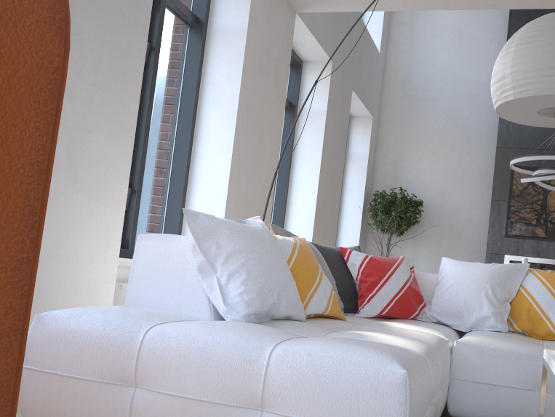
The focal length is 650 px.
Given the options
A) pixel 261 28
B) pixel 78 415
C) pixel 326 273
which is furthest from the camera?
pixel 261 28

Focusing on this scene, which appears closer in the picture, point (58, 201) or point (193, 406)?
point (193, 406)

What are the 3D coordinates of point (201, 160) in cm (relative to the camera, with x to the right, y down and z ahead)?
(-58, -37, 498)

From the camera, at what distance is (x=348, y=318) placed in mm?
3218

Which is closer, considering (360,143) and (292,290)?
(292,290)

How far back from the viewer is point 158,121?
478cm

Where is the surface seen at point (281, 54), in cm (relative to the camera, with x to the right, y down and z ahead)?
(4, -134, 572)

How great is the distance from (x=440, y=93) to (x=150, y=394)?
27.5 ft

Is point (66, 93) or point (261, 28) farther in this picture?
point (261, 28)

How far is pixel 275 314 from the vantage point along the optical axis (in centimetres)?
250

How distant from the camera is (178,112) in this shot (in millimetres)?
5042

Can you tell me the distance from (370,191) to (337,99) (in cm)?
244

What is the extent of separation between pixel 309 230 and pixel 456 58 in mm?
4161

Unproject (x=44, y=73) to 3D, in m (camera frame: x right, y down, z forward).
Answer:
(-0.13, -0.08, 0.38)

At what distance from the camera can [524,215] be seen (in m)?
8.57

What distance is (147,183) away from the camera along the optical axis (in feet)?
15.4

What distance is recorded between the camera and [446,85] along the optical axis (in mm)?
9497

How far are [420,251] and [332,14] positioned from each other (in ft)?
12.6

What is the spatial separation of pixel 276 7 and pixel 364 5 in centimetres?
78

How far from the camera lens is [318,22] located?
6.64 meters

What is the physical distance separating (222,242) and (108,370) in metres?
0.68

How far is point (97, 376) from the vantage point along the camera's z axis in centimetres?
197

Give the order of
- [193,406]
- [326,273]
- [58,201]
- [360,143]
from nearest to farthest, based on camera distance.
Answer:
[193,406] < [58,201] < [326,273] < [360,143]
